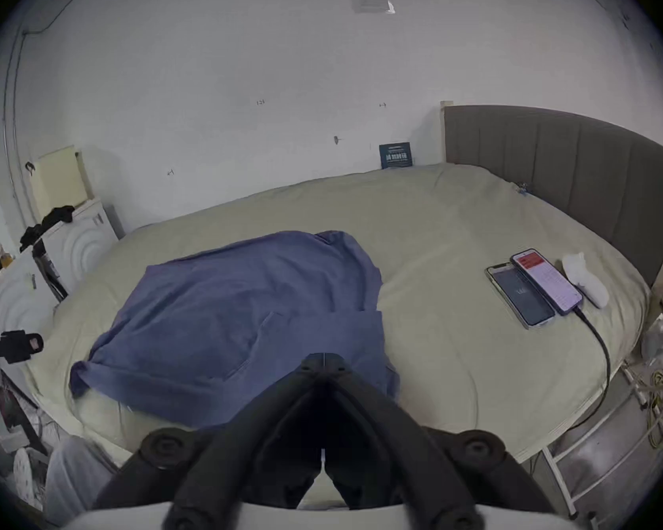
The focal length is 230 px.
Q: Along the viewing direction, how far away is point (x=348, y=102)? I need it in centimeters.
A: Roughly 92.3 cm.
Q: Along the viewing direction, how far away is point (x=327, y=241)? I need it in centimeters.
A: Roughly 46.3 cm.
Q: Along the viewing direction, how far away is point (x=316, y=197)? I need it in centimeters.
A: Roughly 80.3 cm.
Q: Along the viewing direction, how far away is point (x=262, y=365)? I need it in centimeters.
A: Roughly 25.1 cm.
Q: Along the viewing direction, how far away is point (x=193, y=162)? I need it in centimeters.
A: Roughly 100.8 cm.
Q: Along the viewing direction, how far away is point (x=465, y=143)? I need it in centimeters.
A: Roughly 79.1 cm.
